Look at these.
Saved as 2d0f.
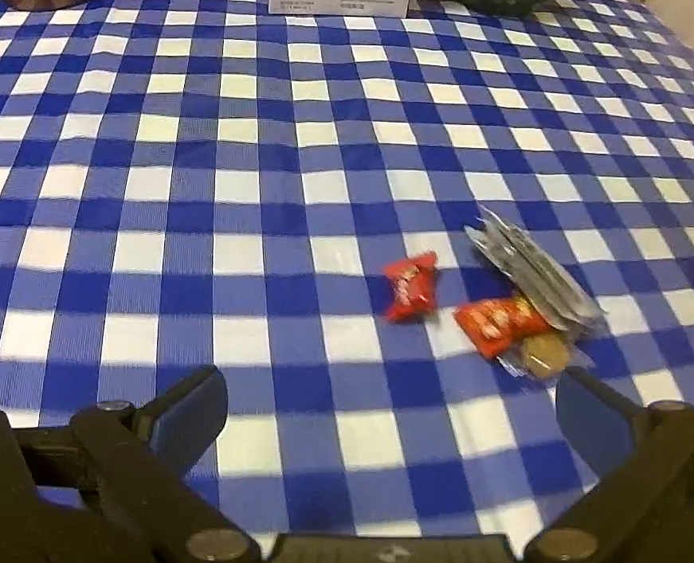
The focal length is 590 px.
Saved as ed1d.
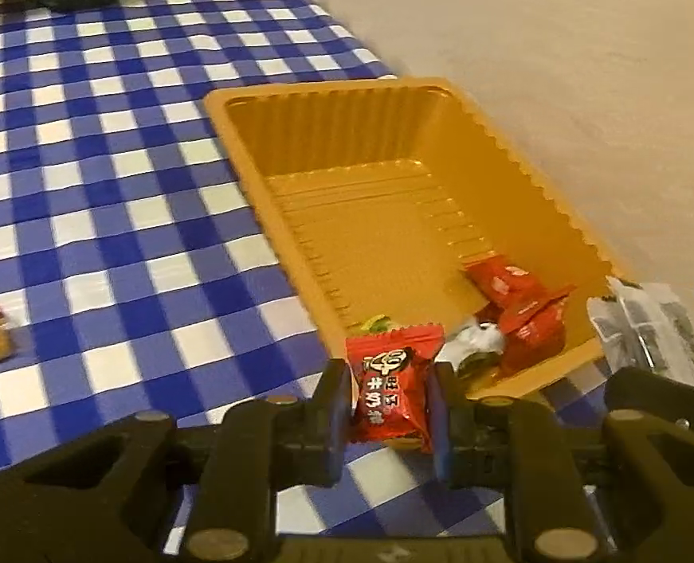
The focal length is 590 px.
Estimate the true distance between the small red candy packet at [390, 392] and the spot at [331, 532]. 16.9cm
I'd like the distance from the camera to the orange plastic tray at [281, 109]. 41.4cm
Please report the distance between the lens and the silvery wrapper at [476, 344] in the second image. 33.4cm
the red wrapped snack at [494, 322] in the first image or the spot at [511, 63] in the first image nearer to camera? the red wrapped snack at [494, 322] in the first image
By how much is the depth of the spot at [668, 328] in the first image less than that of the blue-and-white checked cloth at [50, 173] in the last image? 6.8cm
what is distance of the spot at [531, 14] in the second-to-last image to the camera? 59.1cm
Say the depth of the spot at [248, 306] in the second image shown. 36.3cm
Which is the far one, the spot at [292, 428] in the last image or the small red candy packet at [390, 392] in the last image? the small red candy packet at [390, 392] in the last image
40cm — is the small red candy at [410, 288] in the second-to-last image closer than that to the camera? yes
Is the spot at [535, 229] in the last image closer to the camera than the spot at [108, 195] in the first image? no
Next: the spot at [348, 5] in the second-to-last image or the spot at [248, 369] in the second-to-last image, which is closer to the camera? the spot at [248, 369] in the second-to-last image
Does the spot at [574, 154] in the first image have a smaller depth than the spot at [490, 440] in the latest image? no
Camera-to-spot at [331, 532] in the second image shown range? 28.0cm
